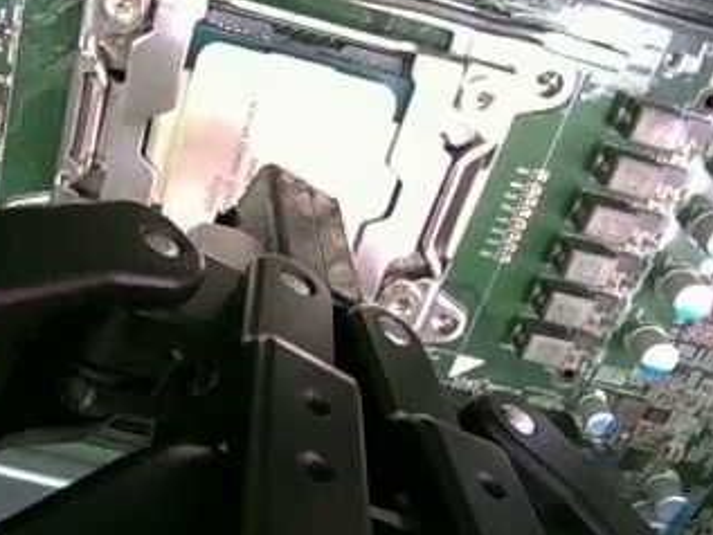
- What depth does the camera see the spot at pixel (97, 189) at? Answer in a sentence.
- The spot at pixel (97, 189) appears at a camera distance of 17.9 centimeters.
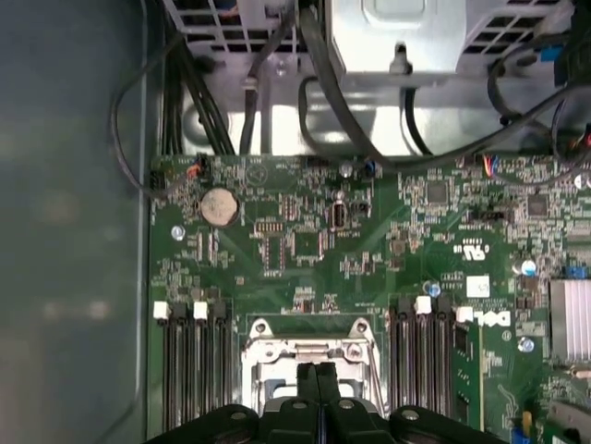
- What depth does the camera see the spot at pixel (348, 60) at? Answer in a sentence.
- The spot at pixel (348, 60) appears at a camera distance of 12.9 centimeters.
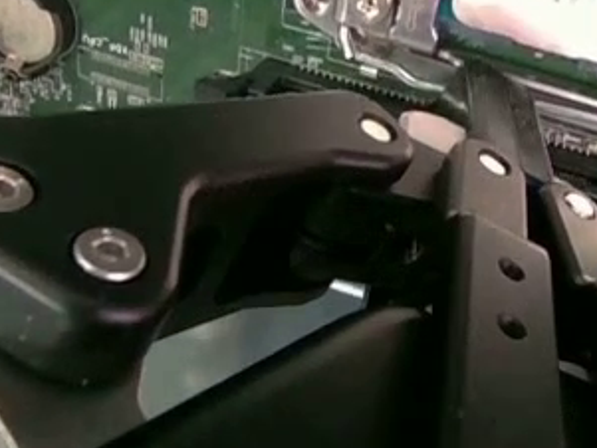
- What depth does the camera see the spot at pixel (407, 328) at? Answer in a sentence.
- The spot at pixel (407, 328) appears at a camera distance of 8.9 centimeters.
